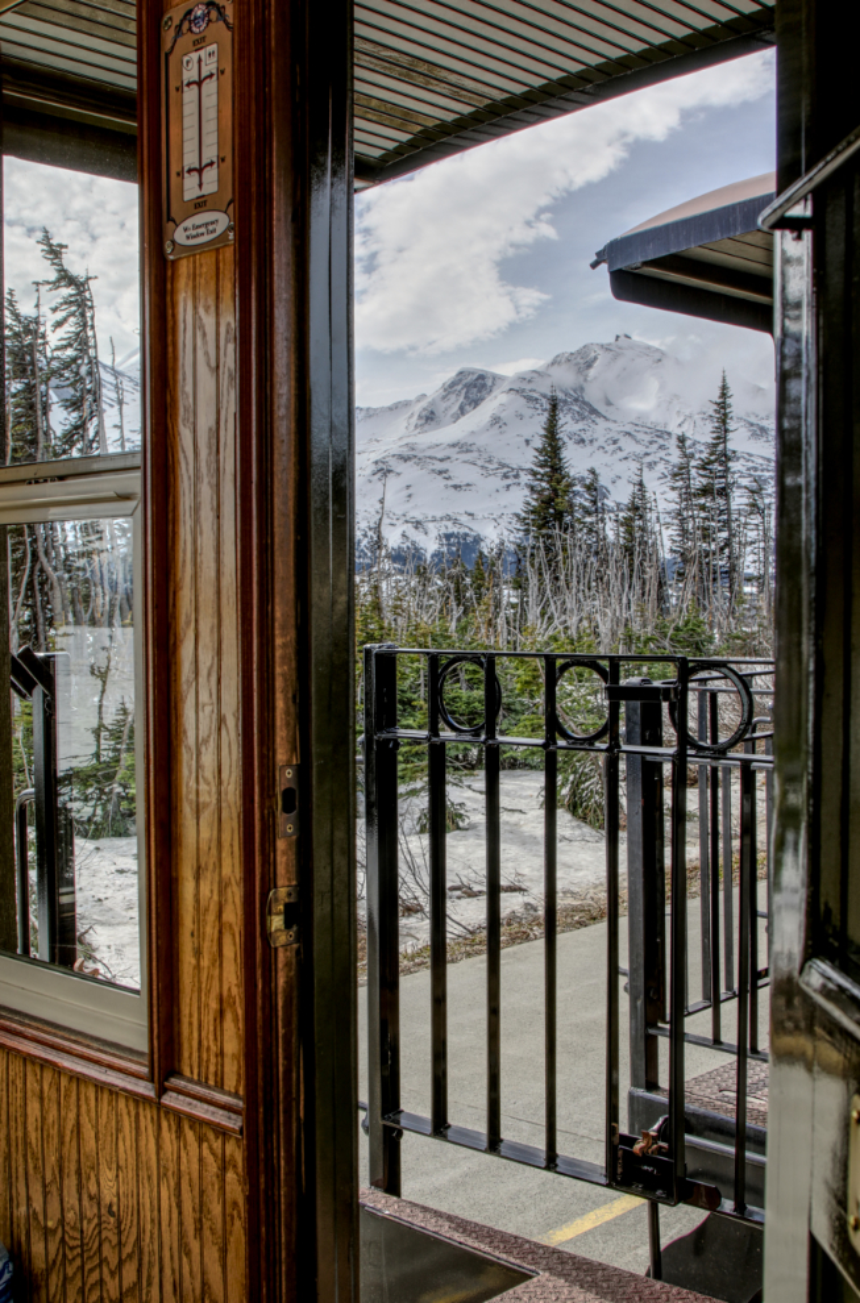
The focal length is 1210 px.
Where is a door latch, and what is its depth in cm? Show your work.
Position in the image: (289, 800)
Edges: (287, 836), (289, 765)
Size in pixels = √((289 − 287)² + (836 − 765)²) = 71 px
Actual size ≈ 8.3 cm
Distance from the camera = focal length × actual size / size in pixels = 1210 × 8.3 / 71 = 141.5 cm
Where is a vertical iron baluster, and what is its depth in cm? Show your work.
Position in the image: (381, 910)
Edges: (381, 649), (385, 1190)
Size in pixels = √((385 − 381)² + (1190 − 649)²) = 541 px
Actual size ≈ 96.5 cm
Distance from the camera = focal length × actual size / size in pixels = 1210 × 96.5 / 541 = 215.8 cm
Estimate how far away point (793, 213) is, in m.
1.029
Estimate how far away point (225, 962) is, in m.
1.463
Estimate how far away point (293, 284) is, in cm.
140.5
